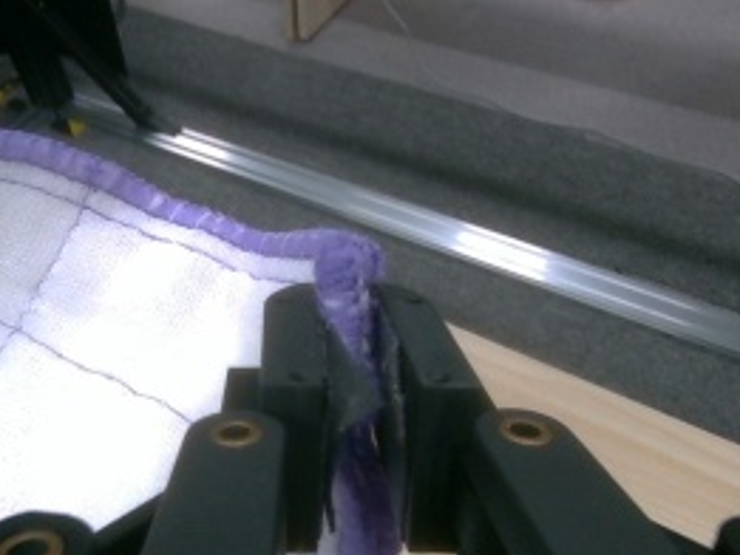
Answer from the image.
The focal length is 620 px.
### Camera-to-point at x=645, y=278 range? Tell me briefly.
About 4.0 ft from the camera.

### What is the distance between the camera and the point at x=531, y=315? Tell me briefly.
3.8 ft, roughly.

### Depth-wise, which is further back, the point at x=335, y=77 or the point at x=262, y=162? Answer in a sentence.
The point at x=335, y=77 is further.

